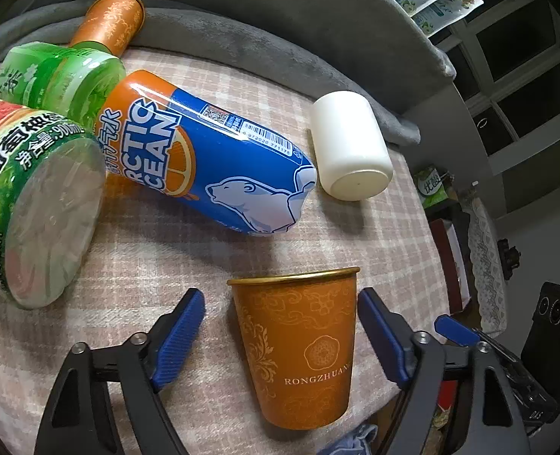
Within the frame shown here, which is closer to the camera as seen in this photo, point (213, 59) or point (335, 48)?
point (213, 59)

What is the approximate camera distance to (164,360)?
6.7cm

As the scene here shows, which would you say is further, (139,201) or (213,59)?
(213,59)

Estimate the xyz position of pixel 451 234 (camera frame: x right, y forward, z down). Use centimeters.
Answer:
(66.9, 72.7, 2.5)

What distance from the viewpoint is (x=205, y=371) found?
117mm

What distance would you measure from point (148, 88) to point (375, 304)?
0.516ft

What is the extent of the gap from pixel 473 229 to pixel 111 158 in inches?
49.52

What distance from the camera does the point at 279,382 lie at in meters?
0.094

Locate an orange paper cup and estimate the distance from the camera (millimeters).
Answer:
(300,346), 93 millimeters

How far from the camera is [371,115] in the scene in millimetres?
208

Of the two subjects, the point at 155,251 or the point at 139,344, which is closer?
the point at 139,344

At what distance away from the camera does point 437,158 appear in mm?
574

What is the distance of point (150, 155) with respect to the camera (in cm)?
9.9

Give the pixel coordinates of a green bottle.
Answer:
[63,79]

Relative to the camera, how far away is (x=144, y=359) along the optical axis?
0.064 m

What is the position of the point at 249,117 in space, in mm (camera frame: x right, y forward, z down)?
(-31, 216, -111)

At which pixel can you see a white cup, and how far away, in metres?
[349,145], 0.187 metres

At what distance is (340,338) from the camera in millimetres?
98

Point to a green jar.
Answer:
(36,211)

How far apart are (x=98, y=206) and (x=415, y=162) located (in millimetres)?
737

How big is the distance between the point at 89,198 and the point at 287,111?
0.233 m
